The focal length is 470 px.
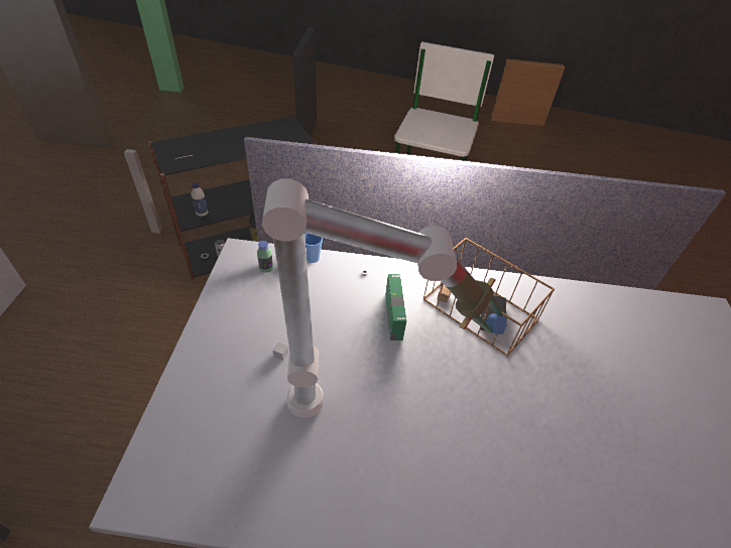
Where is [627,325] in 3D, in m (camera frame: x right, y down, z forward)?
(0.792, 0.157, 1.436)

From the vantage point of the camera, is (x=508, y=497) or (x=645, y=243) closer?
(x=508, y=497)

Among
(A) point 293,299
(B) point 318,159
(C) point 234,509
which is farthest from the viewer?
(B) point 318,159

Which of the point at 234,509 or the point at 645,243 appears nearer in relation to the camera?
the point at 234,509

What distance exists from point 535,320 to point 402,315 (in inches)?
16.82

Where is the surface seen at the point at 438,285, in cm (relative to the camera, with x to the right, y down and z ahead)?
(22.9, 3.7, 149.5)

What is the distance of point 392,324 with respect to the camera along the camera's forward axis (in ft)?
4.231

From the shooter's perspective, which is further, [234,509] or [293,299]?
[234,509]

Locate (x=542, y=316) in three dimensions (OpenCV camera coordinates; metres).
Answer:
(0.539, 0.130, 1.440)

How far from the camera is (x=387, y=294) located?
4.609ft

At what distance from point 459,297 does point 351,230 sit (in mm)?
268

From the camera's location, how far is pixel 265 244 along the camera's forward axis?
1441 mm

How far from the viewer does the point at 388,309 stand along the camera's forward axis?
4.521 feet

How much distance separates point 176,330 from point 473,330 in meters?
1.502

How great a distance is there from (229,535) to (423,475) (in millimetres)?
438

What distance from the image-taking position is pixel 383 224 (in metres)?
0.798

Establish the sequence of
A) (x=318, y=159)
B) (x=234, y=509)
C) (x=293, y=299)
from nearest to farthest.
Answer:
(x=293, y=299)
(x=234, y=509)
(x=318, y=159)

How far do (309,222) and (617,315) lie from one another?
3.751 ft

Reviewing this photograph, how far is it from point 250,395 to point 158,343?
1212 millimetres

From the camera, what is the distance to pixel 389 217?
1.858 meters

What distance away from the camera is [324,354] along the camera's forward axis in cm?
129.6

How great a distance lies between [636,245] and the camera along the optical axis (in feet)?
5.974

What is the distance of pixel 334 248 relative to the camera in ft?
6.591
